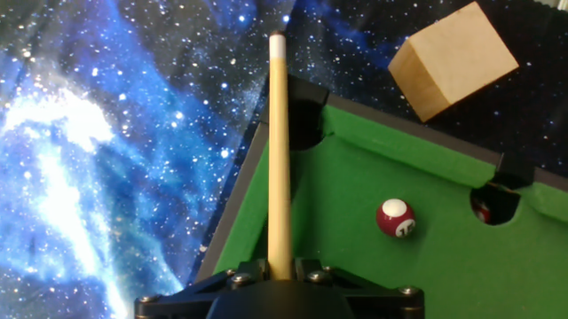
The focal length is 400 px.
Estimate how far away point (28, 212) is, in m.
0.328
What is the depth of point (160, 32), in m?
0.350
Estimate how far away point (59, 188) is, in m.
0.331
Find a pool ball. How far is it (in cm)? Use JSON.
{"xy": [395, 218], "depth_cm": 25.2}
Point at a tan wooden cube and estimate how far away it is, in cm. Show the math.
Position in the image: (452, 58)
Opposite edges: (429, 25), (470, 95)
Span in pixels = sqrt((470 - 429)**2 + (95 - 25)**2) = 81 px
True span ~ 5.7 cm
Depth = focal length * true span / span in pixels = 400 * 5.7 / 81 = 28.1 cm
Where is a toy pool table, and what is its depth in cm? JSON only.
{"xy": [462, 283], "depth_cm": 26.9}
